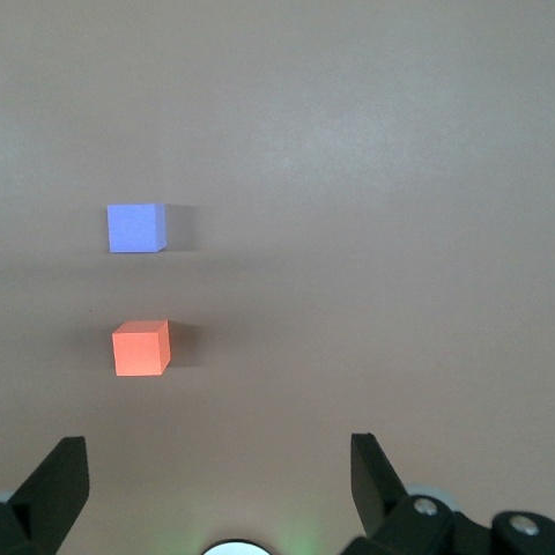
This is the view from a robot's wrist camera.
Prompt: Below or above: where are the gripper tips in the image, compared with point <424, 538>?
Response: Above.

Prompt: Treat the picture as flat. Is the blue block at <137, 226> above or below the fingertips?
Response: Above.

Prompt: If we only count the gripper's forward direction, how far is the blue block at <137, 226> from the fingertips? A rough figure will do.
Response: 41 cm.

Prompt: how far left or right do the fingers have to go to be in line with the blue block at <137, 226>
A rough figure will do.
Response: 13 cm left.

